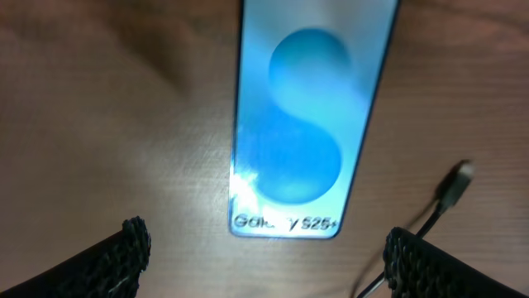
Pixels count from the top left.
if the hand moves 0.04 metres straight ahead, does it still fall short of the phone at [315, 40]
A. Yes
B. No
A
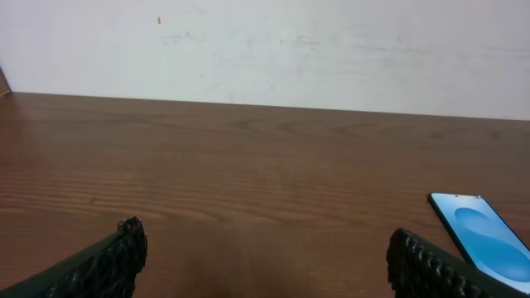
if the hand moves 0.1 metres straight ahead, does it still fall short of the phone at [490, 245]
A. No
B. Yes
B
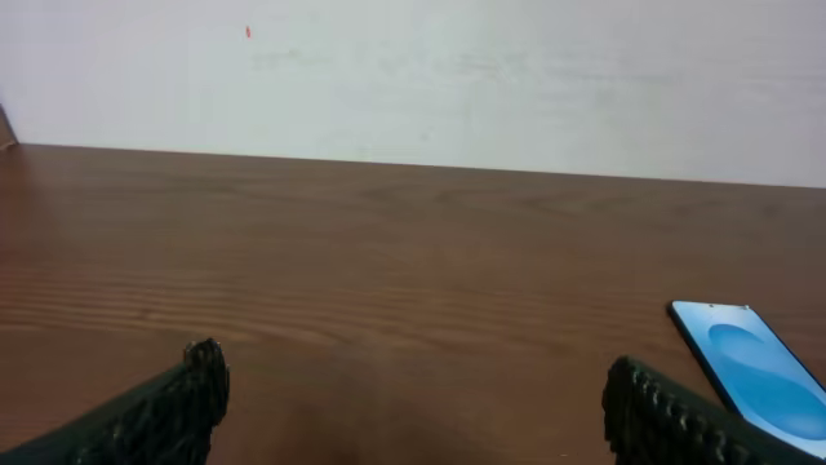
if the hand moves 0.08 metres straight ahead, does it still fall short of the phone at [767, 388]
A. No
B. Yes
B
